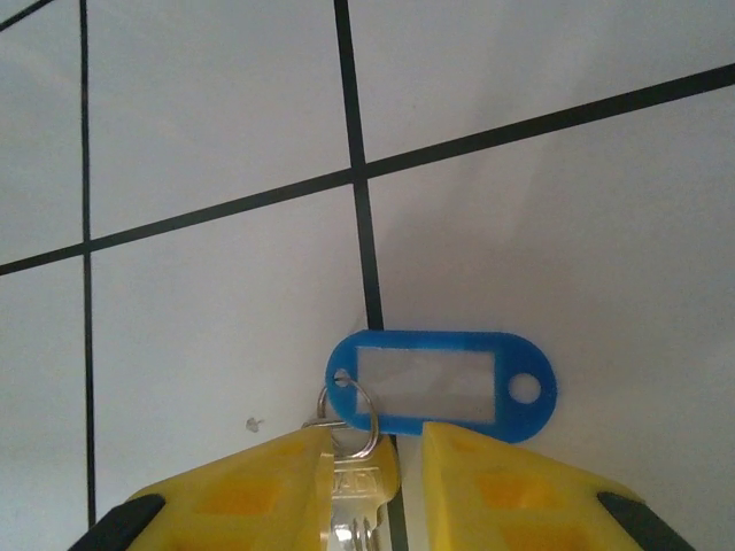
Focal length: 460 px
Estimate the distance that separates the point at (511, 38) and the keys at pixel (353, 505). Measure in mm.
Answer: Close to 111 mm.
Estimate the distance that separates the point at (654, 241) and the point at (561, 181). Measure in mm.
Answer: Close to 21 mm.
Estimate the distance that separates the point at (281, 325) and the point at (187, 390). Measure in mm.
Answer: Close to 36 mm.
Estimate the distance that separates the point at (465, 240) and the point at (387, 167). Measure in mm.
Answer: Close to 26 mm.
For this image, determine the depth of the keys at pixel (353, 505). Measure in mm.
Answer: 103 mm.
